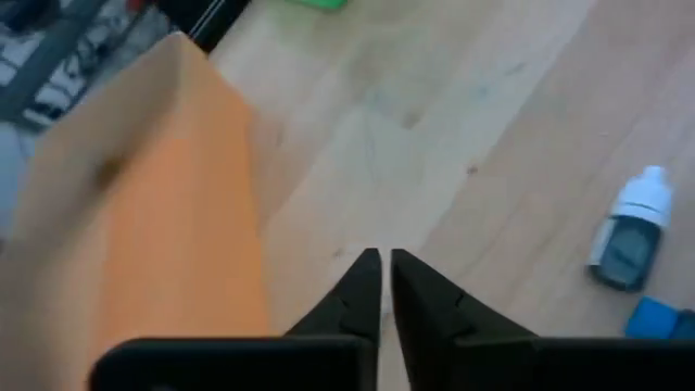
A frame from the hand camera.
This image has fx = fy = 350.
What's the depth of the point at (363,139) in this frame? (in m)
0.218 m
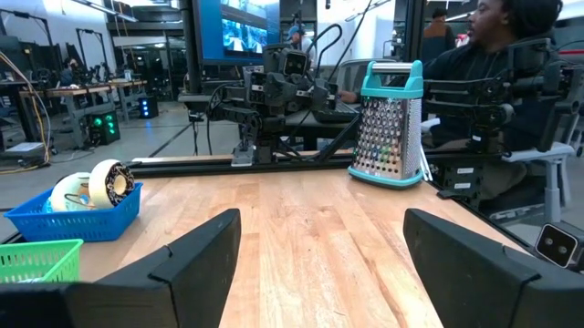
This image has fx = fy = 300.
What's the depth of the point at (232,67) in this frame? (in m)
1.206 m
